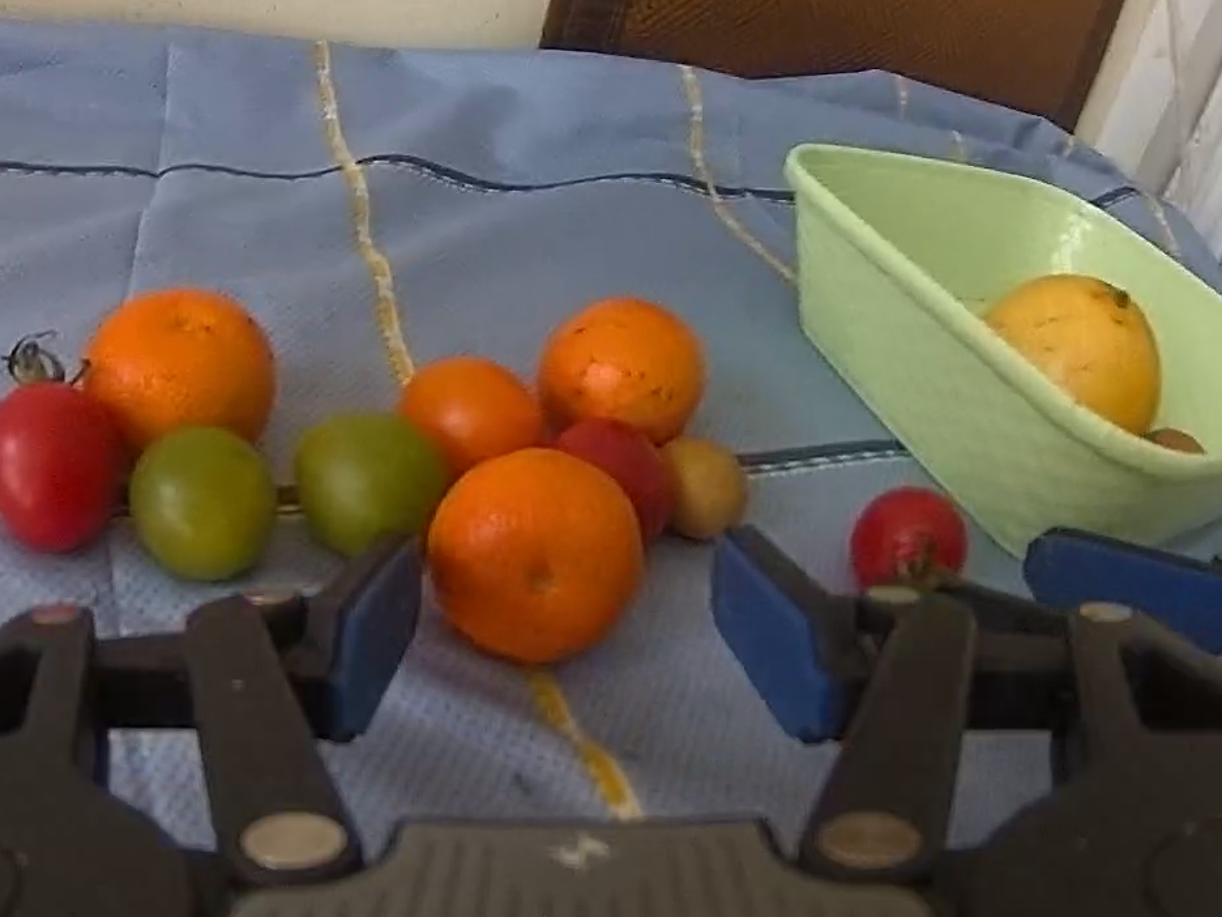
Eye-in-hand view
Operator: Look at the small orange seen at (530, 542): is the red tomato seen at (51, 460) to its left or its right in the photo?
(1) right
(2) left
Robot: (2) left
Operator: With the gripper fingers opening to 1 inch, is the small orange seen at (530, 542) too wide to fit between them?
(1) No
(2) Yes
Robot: (2) Yes
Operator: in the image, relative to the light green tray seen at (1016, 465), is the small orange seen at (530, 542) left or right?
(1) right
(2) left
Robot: (2) left
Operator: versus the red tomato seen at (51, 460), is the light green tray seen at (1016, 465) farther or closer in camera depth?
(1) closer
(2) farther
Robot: (2) farther
